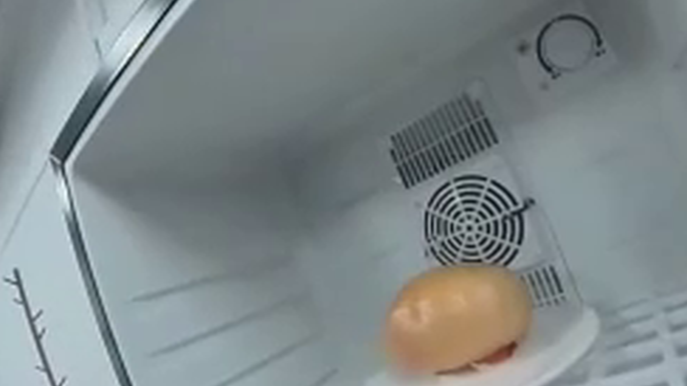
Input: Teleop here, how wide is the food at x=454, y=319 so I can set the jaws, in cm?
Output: 5.8 cm
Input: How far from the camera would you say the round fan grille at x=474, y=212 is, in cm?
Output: 32.7 cm
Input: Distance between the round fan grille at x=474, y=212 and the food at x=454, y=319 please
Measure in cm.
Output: 12.2 cm
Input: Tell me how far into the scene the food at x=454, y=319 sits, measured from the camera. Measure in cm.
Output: 22.8 cm
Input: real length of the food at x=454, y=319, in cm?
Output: 8.3 cm
